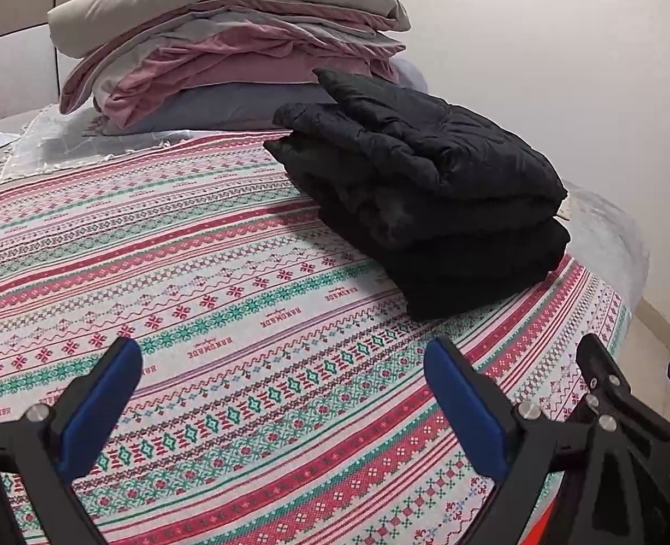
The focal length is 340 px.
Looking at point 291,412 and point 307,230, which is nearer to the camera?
point 291,412

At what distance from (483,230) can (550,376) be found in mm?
173

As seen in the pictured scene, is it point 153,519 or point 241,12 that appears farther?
point 241,12

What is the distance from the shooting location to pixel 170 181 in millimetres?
475

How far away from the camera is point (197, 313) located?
0.921 feet

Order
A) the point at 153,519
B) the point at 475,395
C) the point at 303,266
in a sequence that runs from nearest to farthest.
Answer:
the point at 475,395, the point at 153,519, the point at 303,266

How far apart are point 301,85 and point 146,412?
74.8 cm

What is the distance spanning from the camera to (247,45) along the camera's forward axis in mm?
578

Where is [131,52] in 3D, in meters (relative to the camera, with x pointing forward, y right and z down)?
(0.490, -0.402, -0.453)

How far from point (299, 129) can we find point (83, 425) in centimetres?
36.6

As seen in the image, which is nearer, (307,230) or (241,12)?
(307,230)

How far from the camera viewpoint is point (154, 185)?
1.505ft

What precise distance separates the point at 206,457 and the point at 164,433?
0.035m

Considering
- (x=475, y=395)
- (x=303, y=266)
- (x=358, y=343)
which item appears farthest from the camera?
(x=303, y=266)

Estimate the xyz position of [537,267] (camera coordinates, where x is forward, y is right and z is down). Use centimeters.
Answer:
(39.3, 27.2, -0.2)

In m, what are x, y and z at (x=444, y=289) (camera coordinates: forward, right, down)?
(0.318, 0.108, 0.017)

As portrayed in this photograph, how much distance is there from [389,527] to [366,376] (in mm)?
124

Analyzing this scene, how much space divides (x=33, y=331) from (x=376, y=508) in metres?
0.325

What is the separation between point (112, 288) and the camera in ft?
0.922

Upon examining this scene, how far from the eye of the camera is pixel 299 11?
0.599 m

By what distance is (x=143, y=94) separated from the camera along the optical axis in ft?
1.741

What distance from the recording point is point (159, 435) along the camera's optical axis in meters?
0.194

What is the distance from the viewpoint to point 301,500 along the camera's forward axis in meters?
0.182
